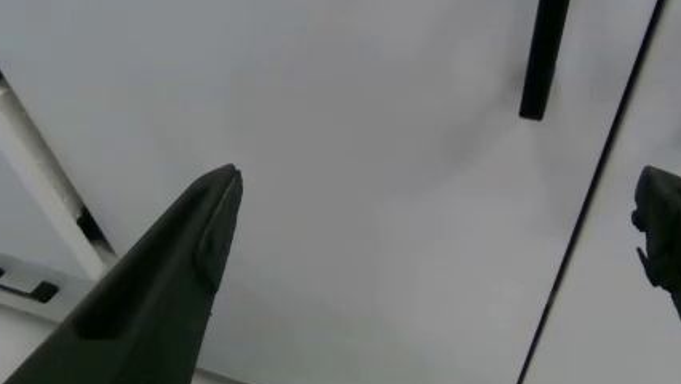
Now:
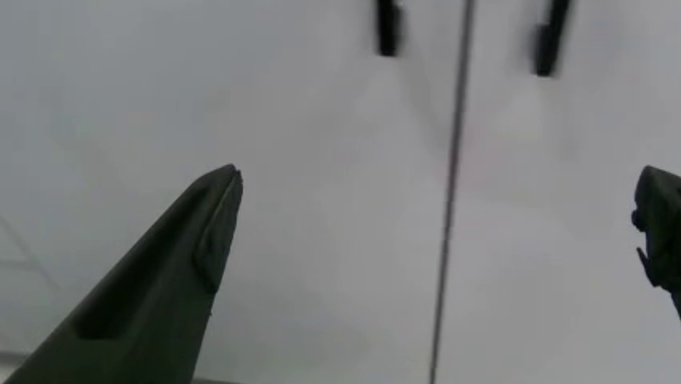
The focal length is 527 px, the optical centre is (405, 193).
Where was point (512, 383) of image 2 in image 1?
out of view
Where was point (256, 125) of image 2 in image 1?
[365, 165]
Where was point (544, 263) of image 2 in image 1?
[656, 345]
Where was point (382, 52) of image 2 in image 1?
[527, 113]
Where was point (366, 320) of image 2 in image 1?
[442, 366]
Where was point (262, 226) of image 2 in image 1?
[352, 261]
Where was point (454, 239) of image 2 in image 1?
[558, 306]
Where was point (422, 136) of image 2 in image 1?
[547, 200]
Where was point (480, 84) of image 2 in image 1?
[628, 156]
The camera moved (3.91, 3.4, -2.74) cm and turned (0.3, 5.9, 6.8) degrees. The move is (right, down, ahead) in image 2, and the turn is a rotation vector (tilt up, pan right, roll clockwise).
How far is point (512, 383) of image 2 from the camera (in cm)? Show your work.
Match in image 1: out of view, so can't triangulate
Depth ≈ 53.3 cm
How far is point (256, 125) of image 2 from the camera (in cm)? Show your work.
Match in image 1: (365, 165)
Lens distortion: small
Corrected for the turn = (365, 165) rotated by (-0.3, -5.9, -6.8) degrees = (307, 176)
Parallax in x = 307 - 256 = 51 px
Pixels from centre = 307 - 405 = -98 px
Depth = (focal length · move right - pixels from centre · move ahead) / parallax = (527 · 3.91 - (-98) · (-2.74)) / 51 = (2060.57 - 268.52) / 51 = 1792.05 / 51 = 35.1 cm
